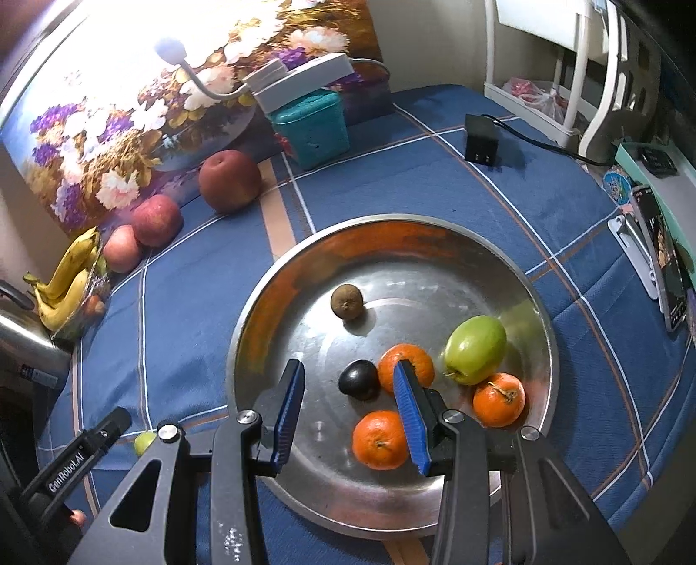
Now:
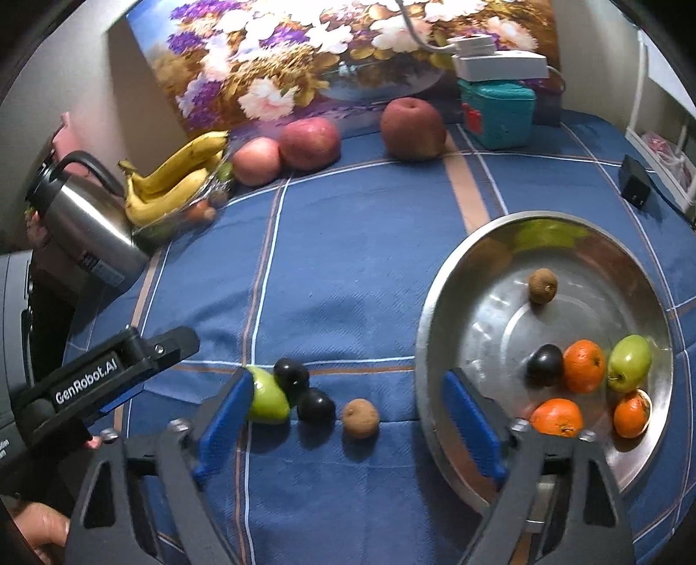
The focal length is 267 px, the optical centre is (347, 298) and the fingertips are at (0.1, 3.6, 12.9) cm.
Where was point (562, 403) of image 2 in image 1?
[376, 418]
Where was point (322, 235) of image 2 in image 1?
[173, 309]
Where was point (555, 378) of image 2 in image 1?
[370, 391]
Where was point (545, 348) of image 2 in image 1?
[354, 365]
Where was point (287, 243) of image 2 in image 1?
[154, 321]
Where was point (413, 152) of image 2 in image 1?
[230, 205]
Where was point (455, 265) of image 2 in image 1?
[248, 314]
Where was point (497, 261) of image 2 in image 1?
[301, 290]
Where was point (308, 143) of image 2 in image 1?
[150, 225]
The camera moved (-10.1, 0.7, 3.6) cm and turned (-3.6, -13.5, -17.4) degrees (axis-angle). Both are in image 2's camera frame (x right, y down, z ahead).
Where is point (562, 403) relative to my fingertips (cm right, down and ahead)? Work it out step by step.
Match in image 1: (376, 418)
Lens distortion: too large to triangulate
Depth: about 11.4 cm
Right of the camera: about 13.2 cm
Down from the camera: about 6.5 cm
Offset = (right, down, depth) - fingertips = (13.2, 6.5, 11.4) - (0.1, 3.6, 12.9) = (13.1, 2.9, -1.5) cm
Would the fingertips close on that exact spot? no
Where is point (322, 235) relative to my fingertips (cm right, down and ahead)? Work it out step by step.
Match in image 1: (173, 309)
Lens distortion: too large to triangulate
Depth: about 25.6 cm
Right of the camera: about -2.4 cm
Down from the camera: about -6.2 cm
Offset = (right, down, depth) - fingertips = (-2.4, -6.2, 25.6) - (0.1, 3.6, 12.9) = (-2.5, -9.8, 12.7) cm
Would the fingertips close on that exact spot? no
